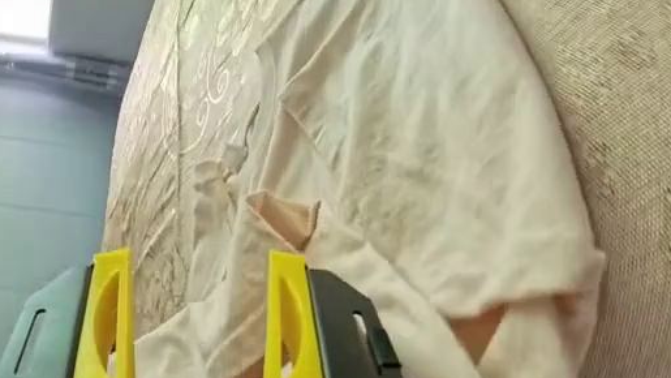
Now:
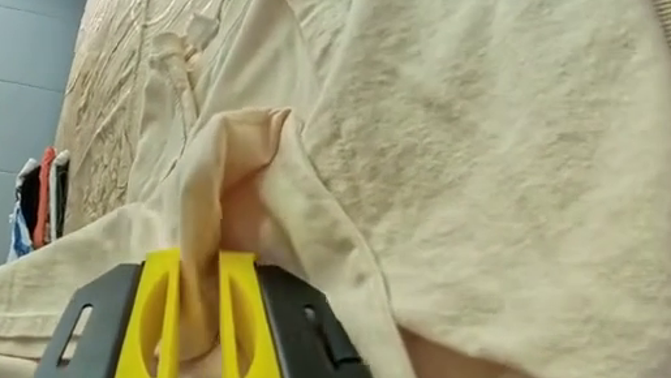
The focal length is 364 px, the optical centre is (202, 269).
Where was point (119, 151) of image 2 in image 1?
[170, 266]
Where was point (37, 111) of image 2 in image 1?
[78, 237]
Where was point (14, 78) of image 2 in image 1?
[55, 208]
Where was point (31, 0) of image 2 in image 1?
[64, 135]
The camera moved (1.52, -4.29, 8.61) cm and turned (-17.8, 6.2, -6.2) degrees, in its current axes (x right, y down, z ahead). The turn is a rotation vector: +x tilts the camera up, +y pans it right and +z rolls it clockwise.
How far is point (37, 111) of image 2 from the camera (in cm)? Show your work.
Match in image 1: (78, 237)
Lens distortion: too large to triangulate
Depth by eye ≈ 254.0 cm
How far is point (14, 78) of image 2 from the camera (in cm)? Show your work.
Match in image 1: (55, 208)
Lens distortion: too large to triangulate
Depth by eye ≈ 243.1 cm
